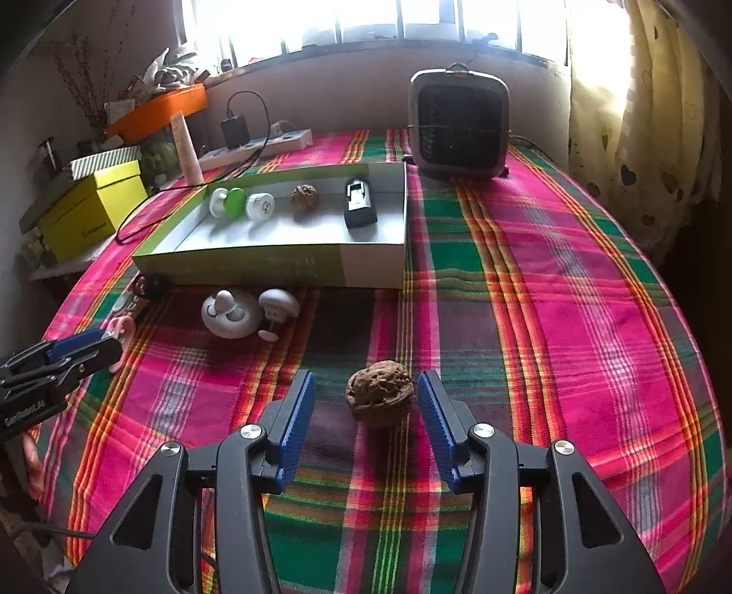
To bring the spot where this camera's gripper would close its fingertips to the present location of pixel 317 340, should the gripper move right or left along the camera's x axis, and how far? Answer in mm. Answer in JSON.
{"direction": "left", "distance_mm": 28}

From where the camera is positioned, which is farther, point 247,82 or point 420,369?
point 247,82

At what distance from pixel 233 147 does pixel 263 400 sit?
1.772 ft

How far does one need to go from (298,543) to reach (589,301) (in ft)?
0.760

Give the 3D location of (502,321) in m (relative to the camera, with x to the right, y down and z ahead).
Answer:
(0.084, 0.009, 0.157)

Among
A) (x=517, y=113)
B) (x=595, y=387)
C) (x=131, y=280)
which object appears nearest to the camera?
(x=595, y=387)

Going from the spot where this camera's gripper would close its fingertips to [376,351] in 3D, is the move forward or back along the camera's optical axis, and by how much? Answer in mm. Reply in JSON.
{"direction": "forward", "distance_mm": 24}

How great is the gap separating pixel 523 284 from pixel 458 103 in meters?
0.212

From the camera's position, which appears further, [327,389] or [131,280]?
[131,280]

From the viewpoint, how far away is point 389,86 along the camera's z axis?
0.486 meters

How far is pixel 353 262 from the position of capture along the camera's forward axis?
169mm

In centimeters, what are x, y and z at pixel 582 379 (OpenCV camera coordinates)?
(12.6, 4.2, 12.2)

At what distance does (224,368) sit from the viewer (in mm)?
152

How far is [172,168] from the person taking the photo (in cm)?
50.4

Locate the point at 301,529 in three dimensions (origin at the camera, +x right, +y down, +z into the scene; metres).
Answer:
(-0.027, 0.096, 0.091)

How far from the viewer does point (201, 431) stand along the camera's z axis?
4.92 inches

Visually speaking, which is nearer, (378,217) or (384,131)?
(378,217)

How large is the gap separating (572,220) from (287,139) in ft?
1.523

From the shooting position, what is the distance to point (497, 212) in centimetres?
24.3

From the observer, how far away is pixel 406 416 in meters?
0.116

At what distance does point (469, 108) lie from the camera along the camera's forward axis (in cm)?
23.3

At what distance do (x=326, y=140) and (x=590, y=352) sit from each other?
0.539m

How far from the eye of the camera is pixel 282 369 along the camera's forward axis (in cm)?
14.8

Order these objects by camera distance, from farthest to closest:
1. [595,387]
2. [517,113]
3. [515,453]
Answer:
[517,113], [595,387], [515,453]

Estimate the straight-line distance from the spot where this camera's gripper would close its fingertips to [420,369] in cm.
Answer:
3.2

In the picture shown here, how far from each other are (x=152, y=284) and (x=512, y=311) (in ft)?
0.914

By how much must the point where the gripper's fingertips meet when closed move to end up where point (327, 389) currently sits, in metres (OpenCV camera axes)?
(-0.020, 0.006, 0.010)
